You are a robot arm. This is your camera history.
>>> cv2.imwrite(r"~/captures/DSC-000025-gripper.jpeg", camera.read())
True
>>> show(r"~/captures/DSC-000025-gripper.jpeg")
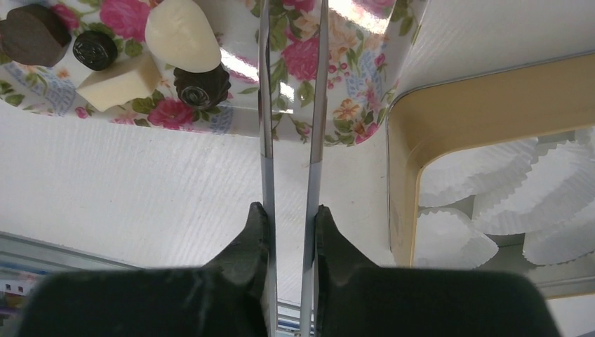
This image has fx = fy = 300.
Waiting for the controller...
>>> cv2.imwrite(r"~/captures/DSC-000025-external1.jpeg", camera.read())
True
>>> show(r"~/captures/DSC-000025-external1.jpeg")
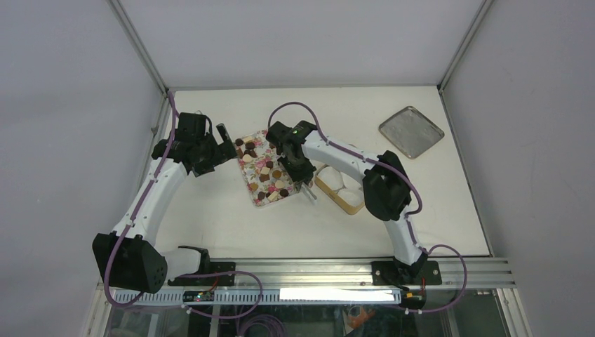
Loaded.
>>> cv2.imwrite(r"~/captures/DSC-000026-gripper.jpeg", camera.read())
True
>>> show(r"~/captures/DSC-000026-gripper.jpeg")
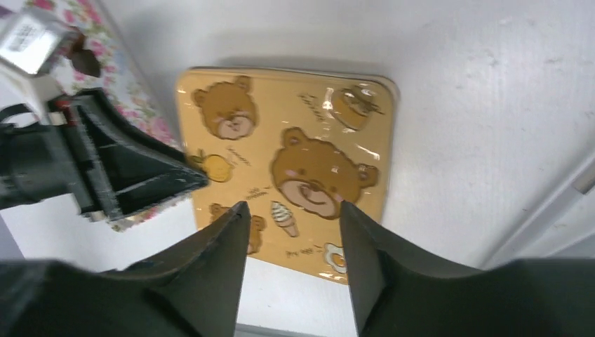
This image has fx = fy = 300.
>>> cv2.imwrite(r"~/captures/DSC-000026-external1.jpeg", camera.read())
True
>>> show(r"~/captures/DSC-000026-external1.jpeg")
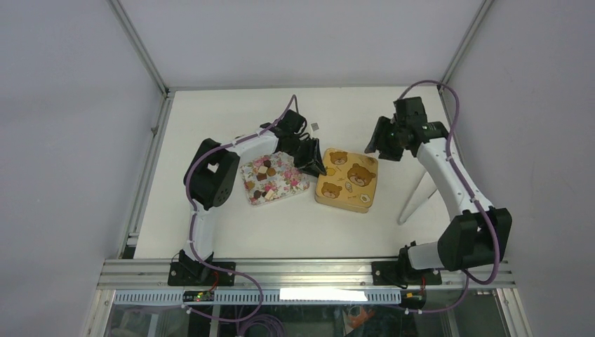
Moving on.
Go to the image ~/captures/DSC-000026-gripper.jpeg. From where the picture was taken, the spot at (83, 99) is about 21.4cm away.
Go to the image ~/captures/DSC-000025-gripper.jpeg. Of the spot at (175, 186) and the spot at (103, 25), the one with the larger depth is the spot at (175, 186).
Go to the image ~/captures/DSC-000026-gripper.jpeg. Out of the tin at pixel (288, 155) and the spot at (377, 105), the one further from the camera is the tin at pixel (288, 155).
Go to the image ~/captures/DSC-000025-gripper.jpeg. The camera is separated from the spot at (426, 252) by 27.5cm.
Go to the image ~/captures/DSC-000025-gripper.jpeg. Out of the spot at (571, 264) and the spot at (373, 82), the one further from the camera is the spot at (571, 264).
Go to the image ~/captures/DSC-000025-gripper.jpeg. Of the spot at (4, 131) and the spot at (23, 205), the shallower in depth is the spot at (4, 131).
